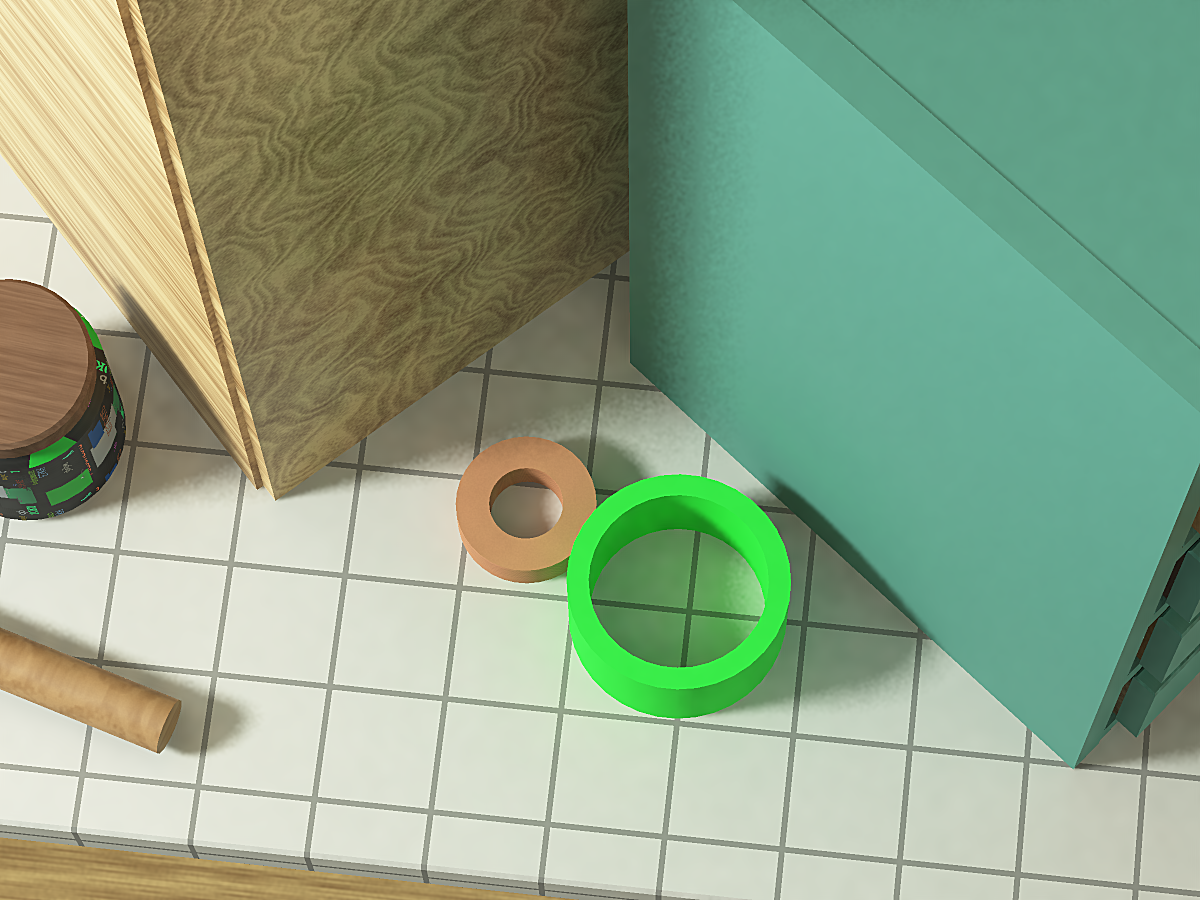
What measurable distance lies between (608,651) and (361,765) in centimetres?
12.2

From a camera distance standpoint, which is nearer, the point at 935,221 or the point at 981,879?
the point at 935,221

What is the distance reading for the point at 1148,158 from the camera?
4.409ft

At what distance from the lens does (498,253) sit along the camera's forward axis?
1.711 meters

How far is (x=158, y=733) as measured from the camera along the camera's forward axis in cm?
172.8

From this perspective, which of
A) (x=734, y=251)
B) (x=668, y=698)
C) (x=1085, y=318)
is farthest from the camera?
(x=668, y=698)

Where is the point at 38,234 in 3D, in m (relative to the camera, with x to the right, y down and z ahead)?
(-0.251, -0.096, 1.826)

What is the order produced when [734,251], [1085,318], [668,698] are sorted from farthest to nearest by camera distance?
[668,698] → [734,251] → [1085,318]

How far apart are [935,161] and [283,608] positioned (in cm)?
51.9

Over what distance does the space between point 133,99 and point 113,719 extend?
40.7cm

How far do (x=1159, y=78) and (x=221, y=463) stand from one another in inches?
22.68

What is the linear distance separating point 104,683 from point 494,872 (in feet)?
0.604

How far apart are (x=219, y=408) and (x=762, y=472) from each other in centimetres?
23.7

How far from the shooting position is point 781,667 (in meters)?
1.759

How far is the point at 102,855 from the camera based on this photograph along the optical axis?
106.49 inches

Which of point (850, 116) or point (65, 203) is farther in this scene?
point (65, 203)

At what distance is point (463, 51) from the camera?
1505 mm

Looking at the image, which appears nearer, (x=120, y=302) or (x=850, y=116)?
(x=850, y=116)

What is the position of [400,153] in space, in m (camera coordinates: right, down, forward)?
(-0.076, -0.112, 1.547)

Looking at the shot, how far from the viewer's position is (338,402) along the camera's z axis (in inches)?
68.24

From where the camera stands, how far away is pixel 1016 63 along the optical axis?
1355 mm

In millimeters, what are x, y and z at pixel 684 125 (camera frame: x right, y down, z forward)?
(31, -119, 1500)

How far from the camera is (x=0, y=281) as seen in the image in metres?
1.719
